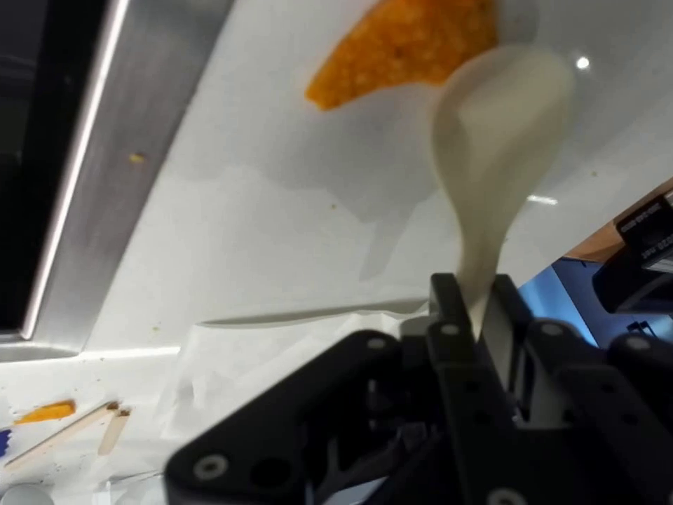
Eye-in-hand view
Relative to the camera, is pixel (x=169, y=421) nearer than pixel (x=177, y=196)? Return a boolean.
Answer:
False
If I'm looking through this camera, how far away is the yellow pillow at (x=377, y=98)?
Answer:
Not found.
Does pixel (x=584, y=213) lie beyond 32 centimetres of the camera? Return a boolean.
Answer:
False
